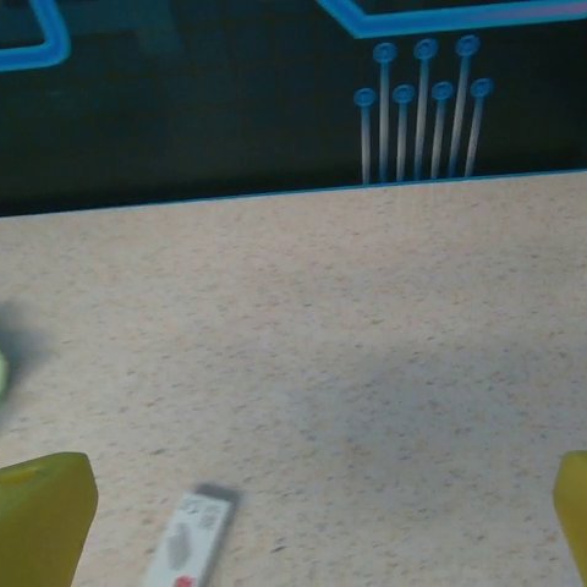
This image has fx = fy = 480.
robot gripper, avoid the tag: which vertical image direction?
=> Up
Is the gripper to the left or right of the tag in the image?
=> Right
